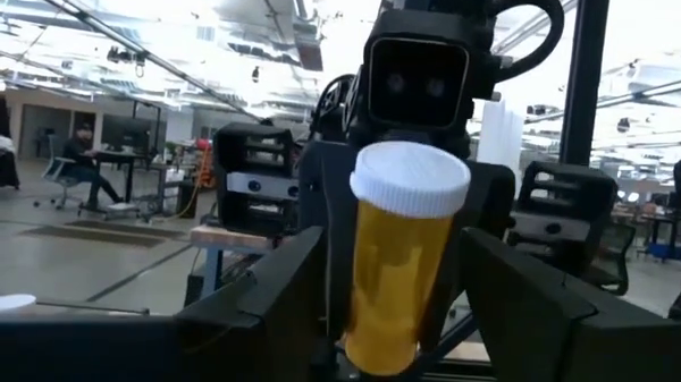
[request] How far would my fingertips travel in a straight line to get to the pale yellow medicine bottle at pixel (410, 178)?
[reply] Distance is 1.0 in.
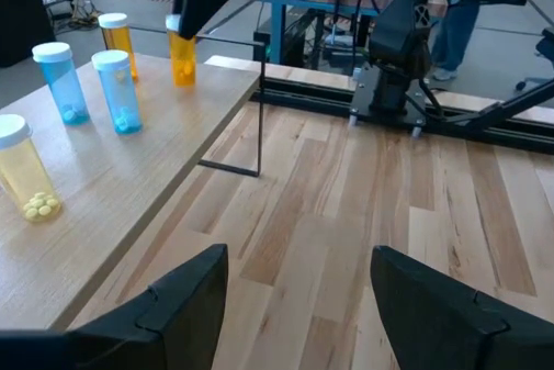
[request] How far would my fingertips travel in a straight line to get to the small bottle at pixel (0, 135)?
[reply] Distance is 7.0 in.
